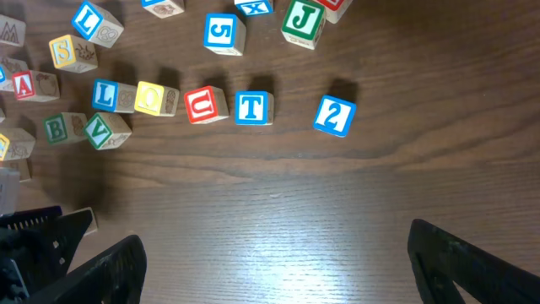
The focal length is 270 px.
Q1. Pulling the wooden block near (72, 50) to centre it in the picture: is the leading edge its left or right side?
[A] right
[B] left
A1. A

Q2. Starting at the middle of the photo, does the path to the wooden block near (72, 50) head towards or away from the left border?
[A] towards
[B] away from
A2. A

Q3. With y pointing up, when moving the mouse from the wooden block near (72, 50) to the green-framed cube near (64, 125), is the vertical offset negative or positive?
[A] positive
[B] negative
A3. B

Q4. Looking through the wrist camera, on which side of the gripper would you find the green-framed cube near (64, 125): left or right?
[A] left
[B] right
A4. A

